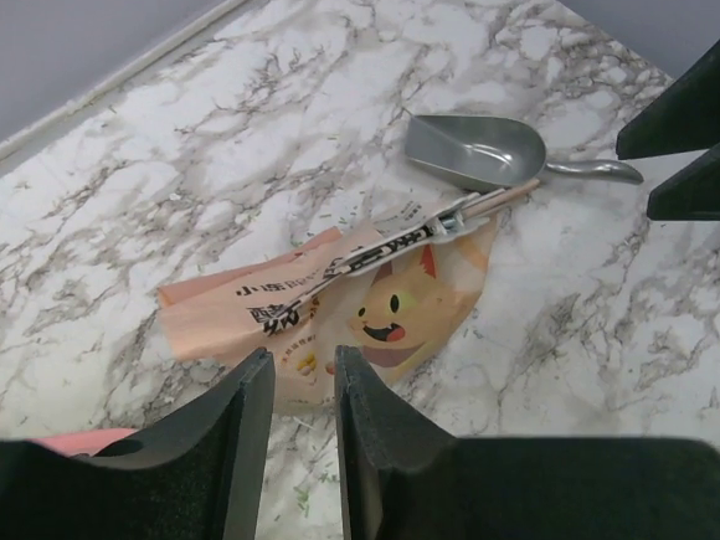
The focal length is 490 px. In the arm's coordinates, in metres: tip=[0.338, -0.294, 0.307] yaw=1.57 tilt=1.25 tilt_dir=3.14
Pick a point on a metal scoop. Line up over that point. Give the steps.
Metal scoop: pixel (484, 153)
Where the gripper would land: (315, 441)
Error right in the picture ≈ 0.180 m
Error up in the picture ≈ 0.293 m
Picture right, in the arm's axes = (cos(yaw), sin(yaw)) = (cos(1.57), sin(1.57)) = (0.001, 1.000)
Picture up, in the arm's axes = (-sin(yaw), cos(yaw)) = (-1.000, 0.001)
Move = error right × picture right + error up × picture up = 0.180 × (0.001, 1.000) + 0.293 × (-1.000, 0.001) = (-0.293, 0.180) m
New position = tip + move = (0.338, -0.294) + (-0.293, 0.180) = (0.045, -0.114) m
Distance to move = √((-0.293)² + 0.180²) = 0.344 m
Lined up before the move (within 0.02 m)? 0.344 ≥ 0.02, so no
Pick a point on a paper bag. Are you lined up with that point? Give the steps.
Paper bag: pixel (399, 310)
Where the gripper would land: (315, 441)
Error right in the picture ≈ 0.061 m
Error up in the picture ≈ 0.080 m
Picture right, in the arm's axes = (cos(yaw), sin(yaw)) = (cos(1.57), sin(1.57)) = (0.001, 1.000)
Picture up, in the arm's axes = (-sin(yaw), cos(yaw)) = (-1.000, 0.001)
Move = error right × picture right + error up × picture up = 0.061 × (0.001, 1.000) + 0.080 × (-1.000, 0.001) = (-0.080, 0.061) m
New position = tip + move = (0.338, -0.294) + (-0.080, 0.061) = (0.258, -0.233) m
Distance to move = √((-0.080)² + 0.061²) = 0.101 m
Lined up (within 0.02 m)? 0.101 ≥ 0.02, so no
